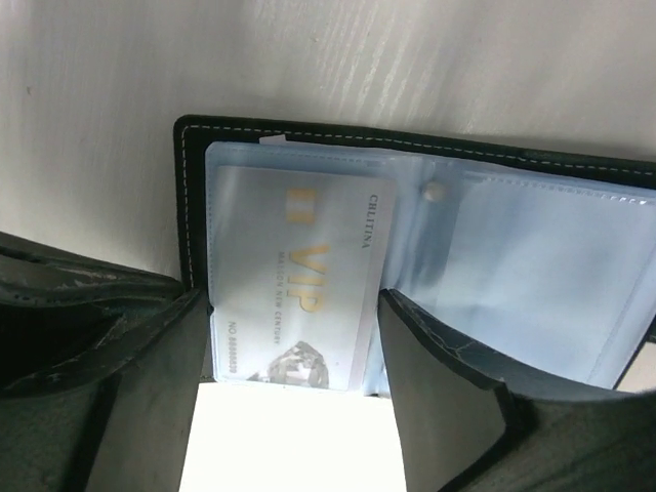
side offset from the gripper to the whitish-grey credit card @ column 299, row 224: Right 0.1 in.
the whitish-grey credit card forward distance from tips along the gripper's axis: 0.5 in.
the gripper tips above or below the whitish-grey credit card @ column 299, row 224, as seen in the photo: Below.
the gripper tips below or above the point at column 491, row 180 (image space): Below.
